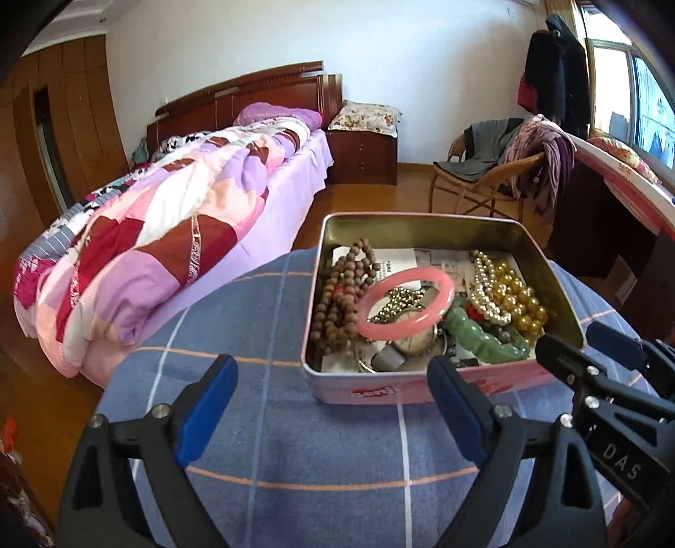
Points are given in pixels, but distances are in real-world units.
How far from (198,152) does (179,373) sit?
4.169ft

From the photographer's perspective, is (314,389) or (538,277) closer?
(314,389)

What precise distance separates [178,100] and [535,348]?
2.92 metres

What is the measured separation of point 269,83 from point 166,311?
209.4cm

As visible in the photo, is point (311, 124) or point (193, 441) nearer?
point (193, 441)

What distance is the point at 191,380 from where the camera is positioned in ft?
0.55

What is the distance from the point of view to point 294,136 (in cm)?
121.6

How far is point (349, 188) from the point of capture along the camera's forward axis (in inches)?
74.00

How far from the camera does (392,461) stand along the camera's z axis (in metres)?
0.12

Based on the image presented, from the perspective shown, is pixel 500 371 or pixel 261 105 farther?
pixel 261 105

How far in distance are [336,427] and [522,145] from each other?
111.0 cm

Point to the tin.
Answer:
[421,385]

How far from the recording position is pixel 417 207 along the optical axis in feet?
5.21

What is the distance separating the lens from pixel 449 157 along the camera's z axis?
1151mm

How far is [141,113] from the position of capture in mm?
1840

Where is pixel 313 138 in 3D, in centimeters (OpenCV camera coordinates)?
(-10.4, -97.7, 149.9)

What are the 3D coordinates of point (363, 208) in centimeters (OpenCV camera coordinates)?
(22.2, -51.6, 162.8)

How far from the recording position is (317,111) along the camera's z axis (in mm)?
1655
